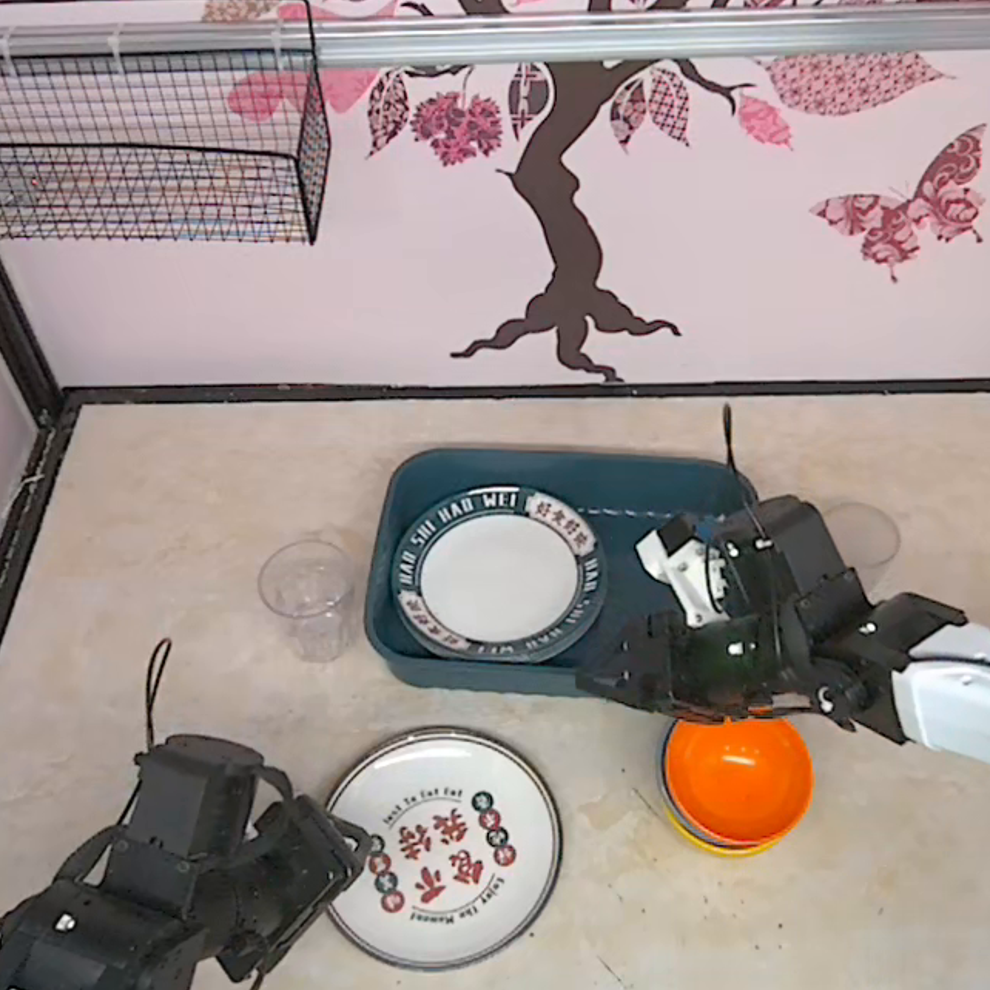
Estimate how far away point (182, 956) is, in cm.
57.8
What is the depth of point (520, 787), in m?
0.93
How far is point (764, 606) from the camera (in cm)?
71.8
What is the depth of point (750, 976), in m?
0.85
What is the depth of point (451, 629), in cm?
101.3
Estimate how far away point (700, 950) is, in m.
0.87
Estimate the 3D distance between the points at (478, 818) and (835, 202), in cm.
68.5
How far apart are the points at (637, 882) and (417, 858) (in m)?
0.18
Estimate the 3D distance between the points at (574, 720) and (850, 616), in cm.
34.8
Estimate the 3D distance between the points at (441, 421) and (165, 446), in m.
0.30
